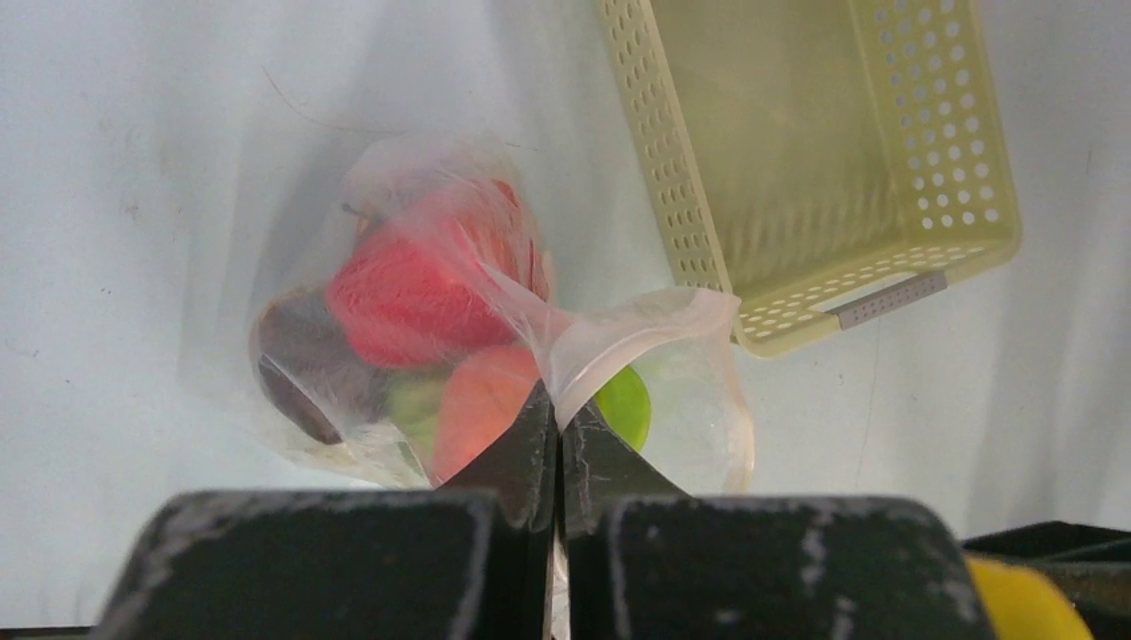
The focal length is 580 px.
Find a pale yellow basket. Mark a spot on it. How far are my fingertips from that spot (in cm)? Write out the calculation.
Where the fingertips would meet: at (563, 394), depth ≈ 14.9 cm
Pale yellow basket: at (811, 106), depth ≈ 41.0 cm
Forward = object depth − fingertip depth = 41.0 − 14.9 = 26.1 cm
Right of the fingertips ≈ 17.6 cm
Down from the fingertips ≈ -17.3 cm
Distance = √(forward² + right² + down²) = √(26.1² + 17.6² + (-17.3)²) = 35.9 cm
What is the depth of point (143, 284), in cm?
31.8
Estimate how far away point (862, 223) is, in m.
0.428
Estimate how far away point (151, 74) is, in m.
0.312
